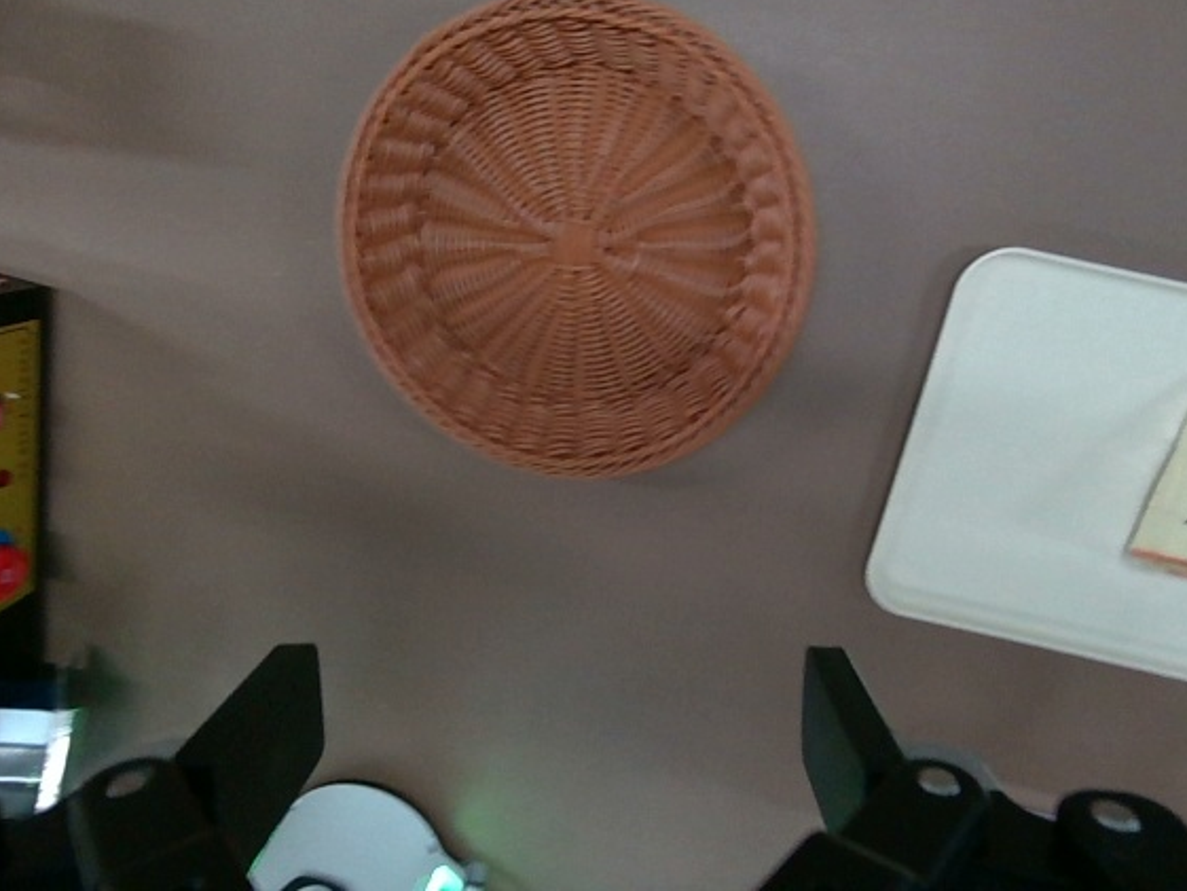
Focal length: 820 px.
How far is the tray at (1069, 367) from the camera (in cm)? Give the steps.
Actual size ~ 26.8 cm
Edges: (1079, 655), (1163, 281)
Apparent size = sqrt((1163 - 1079)**2 + (655 - 281)**2) = 383 px
Depth = focal length * actual size / apparent size = 820 * 26.8 / 383 = 57.4 cm
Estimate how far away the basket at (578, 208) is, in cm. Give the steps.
Actual size ~ 28.9 cm
Edges: (341, 232), (813, 232)
Apparent size = 813 - 341 = 472 px
Depth = focal length * actual size / apparent size = 820 * 28.9 / 472 = 50.2 cm
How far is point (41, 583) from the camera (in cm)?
67.5
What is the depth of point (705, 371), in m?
0.538
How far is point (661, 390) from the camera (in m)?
0.552
